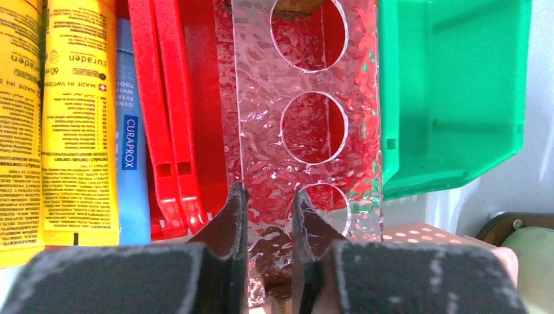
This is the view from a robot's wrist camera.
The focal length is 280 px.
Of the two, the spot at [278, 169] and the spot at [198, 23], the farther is the spot at [198, 23].
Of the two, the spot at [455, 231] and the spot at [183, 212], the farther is the spot at [455, 231].
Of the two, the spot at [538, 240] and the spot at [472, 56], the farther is the spot at [538, 240].
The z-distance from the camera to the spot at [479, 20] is 0.22 m.
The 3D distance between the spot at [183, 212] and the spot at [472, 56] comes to 0.25 m.
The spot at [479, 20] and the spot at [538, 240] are 0.21 m apart.
